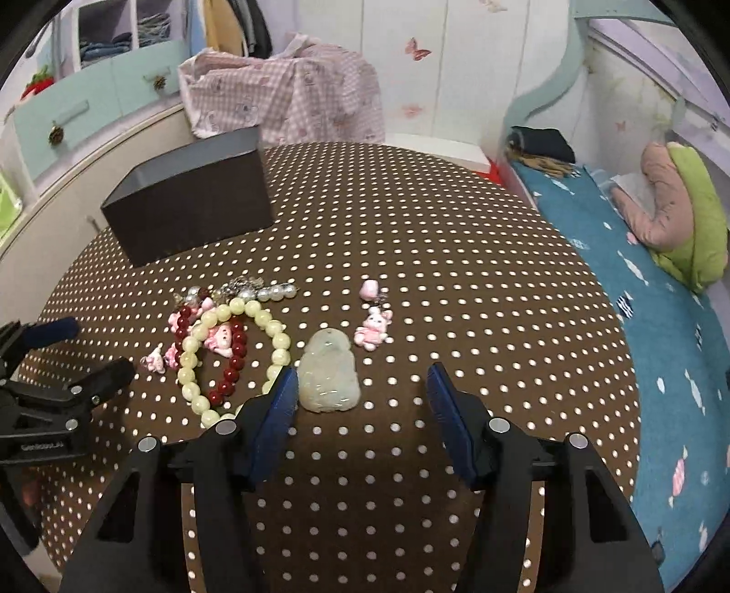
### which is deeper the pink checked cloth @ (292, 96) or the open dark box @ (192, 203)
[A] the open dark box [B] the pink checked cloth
B

